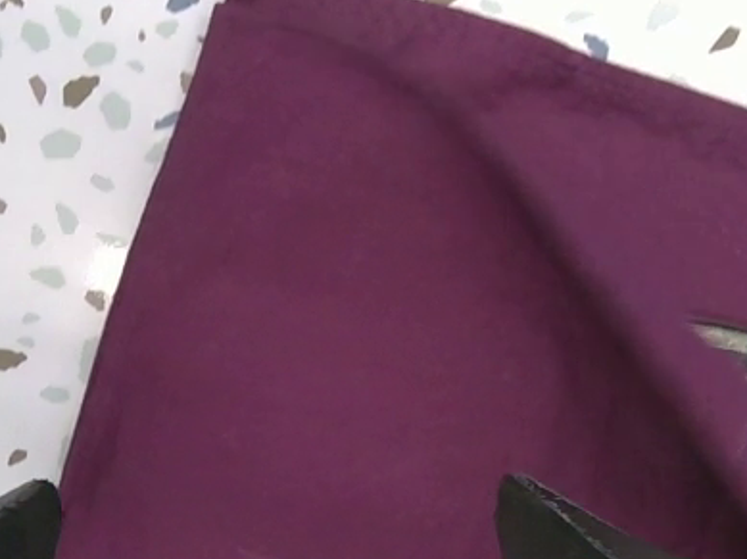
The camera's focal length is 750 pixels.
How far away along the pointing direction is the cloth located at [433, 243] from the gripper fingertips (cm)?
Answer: 20.4 cm.
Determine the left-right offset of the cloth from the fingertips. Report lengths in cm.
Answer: 6.4 cm to the right.
